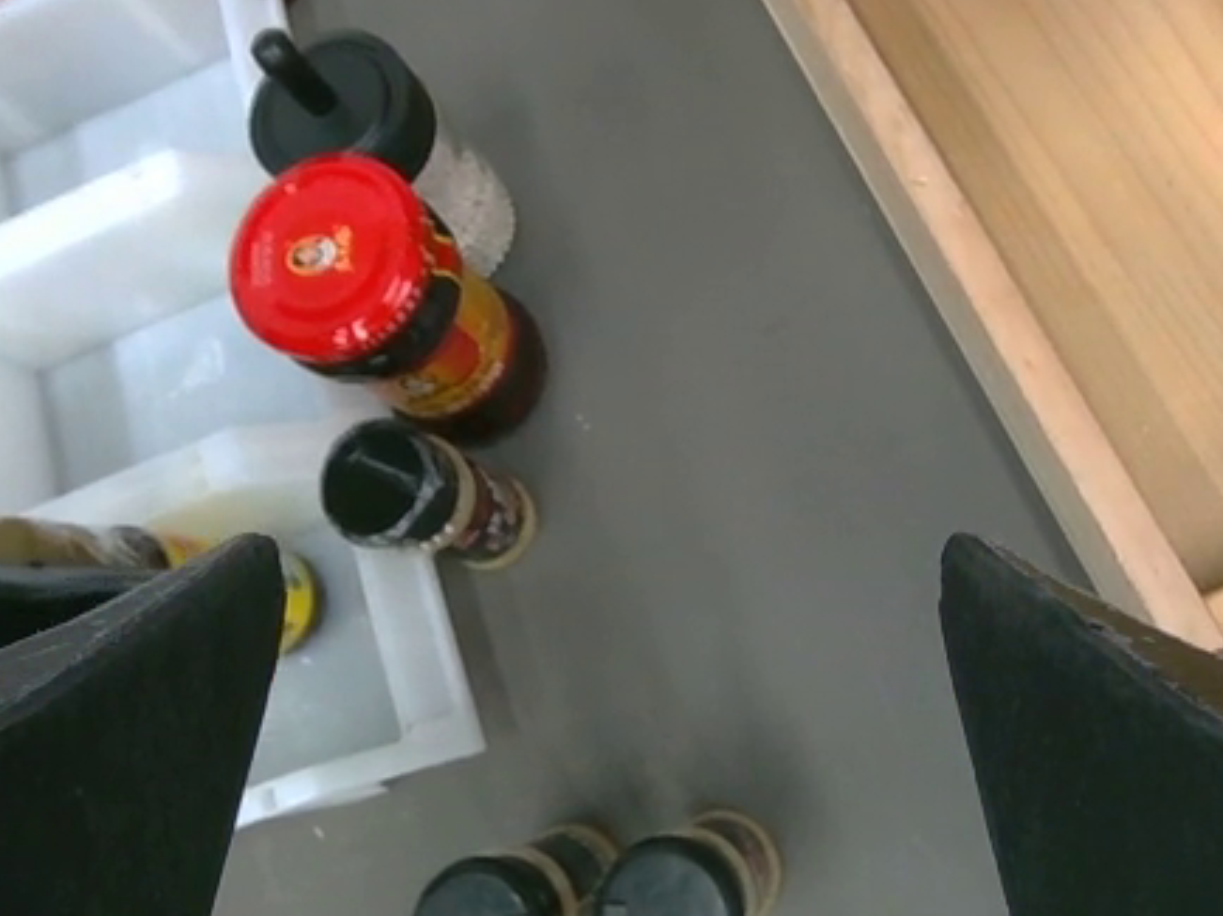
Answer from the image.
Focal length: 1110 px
Tell me the width of the red-lidded jar @ (350,280) in the real world.
A) 3.1 inches
B) 6.3 inches
C) 4.4 inches
D) 2.2 inches
=> D
Looking at this photo, what's the depth of the red-lidded jar @ (350,280)?
A) 6.7 inches
B) 12.9 inches
C) 3.5 inches
D) 24.9 inches
=> B
